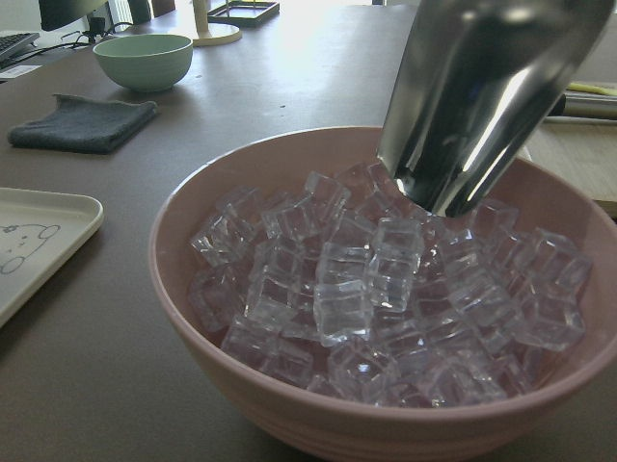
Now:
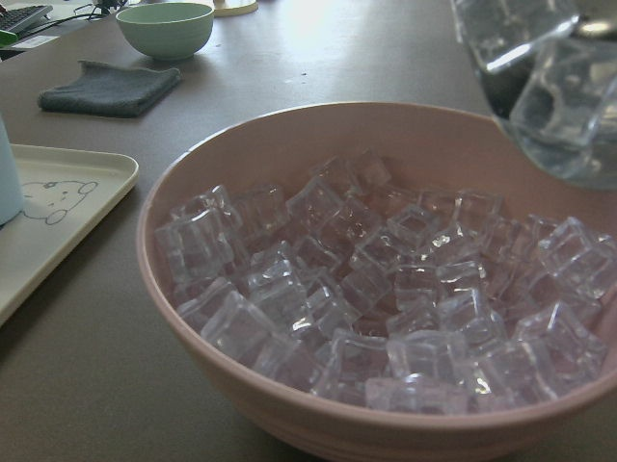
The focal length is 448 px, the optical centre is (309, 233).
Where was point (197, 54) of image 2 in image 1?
[176, 85]
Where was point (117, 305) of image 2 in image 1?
[66, 367]
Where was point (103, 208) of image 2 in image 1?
[61, 256]
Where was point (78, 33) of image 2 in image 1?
[60, 63]
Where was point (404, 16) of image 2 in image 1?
[387, 45]
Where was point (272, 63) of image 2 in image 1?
[251, 94]
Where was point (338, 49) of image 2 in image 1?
[319, 80]
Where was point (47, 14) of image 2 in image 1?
[34, 42]
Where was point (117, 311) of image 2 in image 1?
[65, 373]
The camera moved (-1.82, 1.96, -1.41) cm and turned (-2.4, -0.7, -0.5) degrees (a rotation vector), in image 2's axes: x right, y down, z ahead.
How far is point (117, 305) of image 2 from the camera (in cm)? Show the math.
Match in image 1: (66, 367)
Lens distortion: small
With the camera's turn undone = (66, 367) rotated by (2.4, 0.7, 0.5) degrees = (75, 344)
Parallax in x = 75 − 117 = -42 px
Pixels from centre = 75 − 309 = -234 px
Depth = (focal length × move right − pixels from centre × move ahead) ÷ parallax = (448 × (-1.82) − (-234) × (-1.41)) ÷ (-42) = (-815.36 − 329.94) ÷ (-42) = -1145.3 ÷ (-42) = 27.3 cm
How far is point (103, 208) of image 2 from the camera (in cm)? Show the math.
Match in image 1: (61, 256)
Lens distortion: small
With the camera's turn undone = (61, 256) rotated by (2.4, 0.7, 0.5) degrees = (68, 235)
Parallax in x = 68 − 103 = -35 px
Pixels from centre = 68 − 309 = -241 px
Depth = (focal length × move right − pixels from centre × move ahead) ÷ parallax = (448 × (-1.82) − (-241) × (-1.41)) ÷ (-35) = (-815.36 − 339.81) ÷ (-35) = -1155.17 ÷ (-35) = 33.0 cm
